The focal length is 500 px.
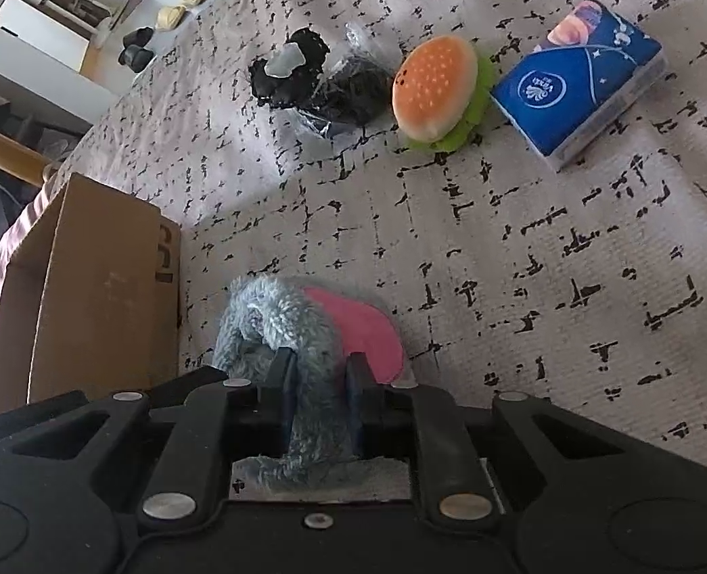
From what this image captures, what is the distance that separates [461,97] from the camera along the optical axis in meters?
0.207

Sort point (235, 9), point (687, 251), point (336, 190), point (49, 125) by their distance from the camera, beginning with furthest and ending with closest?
point (49, 125), point (235, 9), point (336, 190), point (687, 251)

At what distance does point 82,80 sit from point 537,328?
193.2 cm

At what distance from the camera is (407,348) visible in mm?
203

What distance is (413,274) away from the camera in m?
0.215

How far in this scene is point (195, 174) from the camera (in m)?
0.379

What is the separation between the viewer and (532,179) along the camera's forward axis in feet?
0.648

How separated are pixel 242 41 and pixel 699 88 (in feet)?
1.247

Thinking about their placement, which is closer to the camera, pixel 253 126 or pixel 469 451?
pixel 469 451

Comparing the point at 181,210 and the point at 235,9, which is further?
the point at 235,9

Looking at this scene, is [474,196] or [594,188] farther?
[474,196]

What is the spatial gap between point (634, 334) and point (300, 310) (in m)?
0.110

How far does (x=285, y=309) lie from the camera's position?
143mm

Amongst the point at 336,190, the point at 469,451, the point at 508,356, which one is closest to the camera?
the point at 469,451

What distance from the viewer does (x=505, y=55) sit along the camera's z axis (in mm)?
222

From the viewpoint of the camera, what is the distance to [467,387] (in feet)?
0.598

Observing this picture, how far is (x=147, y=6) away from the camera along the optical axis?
2.151 meters

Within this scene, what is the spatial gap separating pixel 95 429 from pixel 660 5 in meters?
0.261

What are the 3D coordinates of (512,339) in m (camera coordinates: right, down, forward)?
(0.058, 0.020, 0.178)

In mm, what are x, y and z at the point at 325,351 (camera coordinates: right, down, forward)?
(-7, 17, 133)

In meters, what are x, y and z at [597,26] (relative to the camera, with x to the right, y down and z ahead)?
(0.101, -0.102, 0.167)

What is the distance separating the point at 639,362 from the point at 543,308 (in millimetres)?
42

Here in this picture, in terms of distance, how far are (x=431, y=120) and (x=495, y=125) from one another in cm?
3.2
